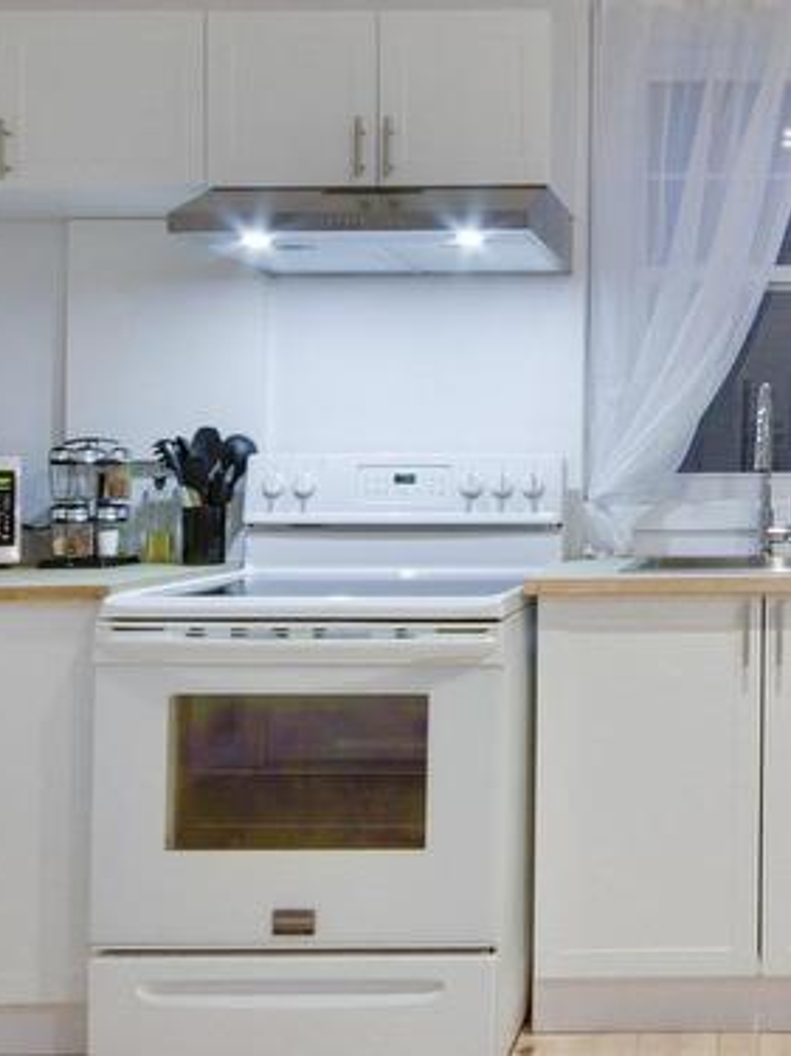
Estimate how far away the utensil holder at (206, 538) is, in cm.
321.3
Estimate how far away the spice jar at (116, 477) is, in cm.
321.1
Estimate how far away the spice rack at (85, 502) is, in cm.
316.6
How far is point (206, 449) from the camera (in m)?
3.24
